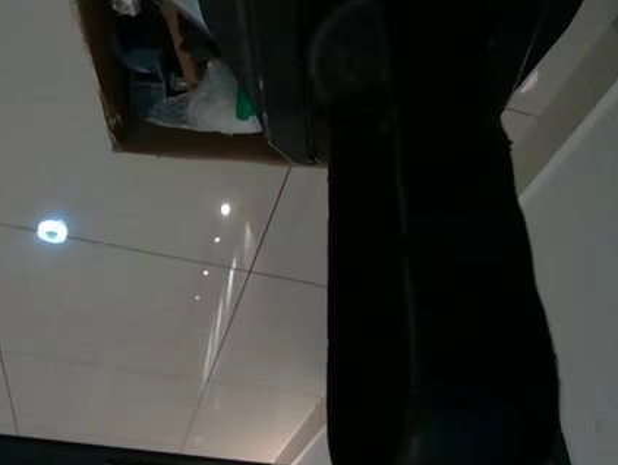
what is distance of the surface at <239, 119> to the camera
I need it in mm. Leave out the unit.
668
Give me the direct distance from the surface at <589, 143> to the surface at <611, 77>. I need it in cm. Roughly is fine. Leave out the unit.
9
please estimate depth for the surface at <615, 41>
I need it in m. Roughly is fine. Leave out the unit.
0.81
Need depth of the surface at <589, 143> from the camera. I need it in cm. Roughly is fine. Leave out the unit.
83
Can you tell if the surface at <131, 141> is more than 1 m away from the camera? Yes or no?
No
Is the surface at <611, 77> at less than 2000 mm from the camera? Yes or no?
Yes
